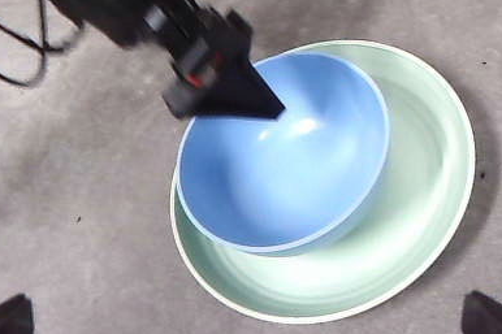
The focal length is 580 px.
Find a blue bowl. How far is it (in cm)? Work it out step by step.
Location: (281, 186)
Edge pixels: (178, 154), (385, 154)
Size in the image = 385 - 178 = 207 px
Real size ≈ 13.0 cm
Depth = focal length · real size / size in the image = 580 · 13.0 / 207 = 36.4 cm
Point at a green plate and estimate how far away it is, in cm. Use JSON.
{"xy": [333, 282], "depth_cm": 35.7}
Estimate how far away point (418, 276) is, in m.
0.32
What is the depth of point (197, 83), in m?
0.32
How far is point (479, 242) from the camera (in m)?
0.34
